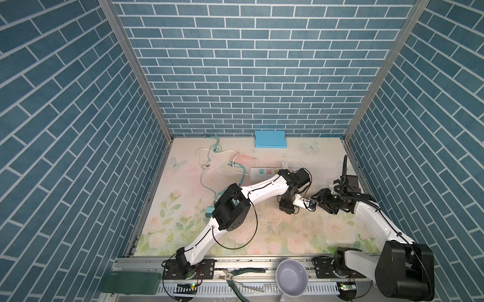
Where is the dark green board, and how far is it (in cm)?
(127, 282), 69.5 cm
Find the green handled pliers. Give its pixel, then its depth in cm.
(228, 275), 72.5 cm
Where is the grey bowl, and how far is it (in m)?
(292, 276), 0.731 m
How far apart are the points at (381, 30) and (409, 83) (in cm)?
26.0
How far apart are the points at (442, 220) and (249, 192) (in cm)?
68.4
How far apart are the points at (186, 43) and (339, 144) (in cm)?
105.4
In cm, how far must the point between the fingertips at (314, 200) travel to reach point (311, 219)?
9.9
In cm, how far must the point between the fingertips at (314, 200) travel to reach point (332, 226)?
14.8
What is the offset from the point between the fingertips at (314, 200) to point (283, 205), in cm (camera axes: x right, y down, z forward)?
-15.9, 0.4, -6.8
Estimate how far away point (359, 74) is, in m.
0.954
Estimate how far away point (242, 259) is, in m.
0.787
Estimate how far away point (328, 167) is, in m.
1.101
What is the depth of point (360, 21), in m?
0.771
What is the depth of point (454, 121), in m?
0.608
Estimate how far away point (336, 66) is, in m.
0.921
